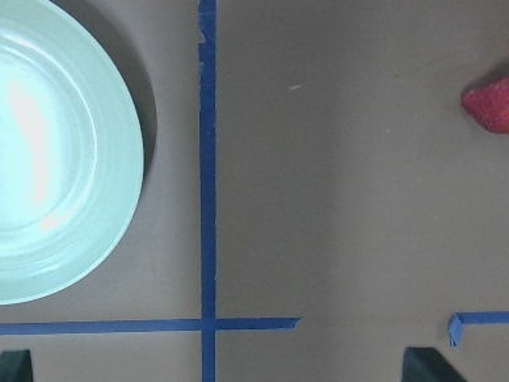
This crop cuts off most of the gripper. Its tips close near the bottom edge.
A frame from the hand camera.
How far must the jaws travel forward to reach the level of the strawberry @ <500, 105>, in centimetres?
Close to 19.2 centimetres.
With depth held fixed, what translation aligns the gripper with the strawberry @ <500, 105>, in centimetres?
I'd say 16.2 centimetres to the right and 6.0 centimetres up.
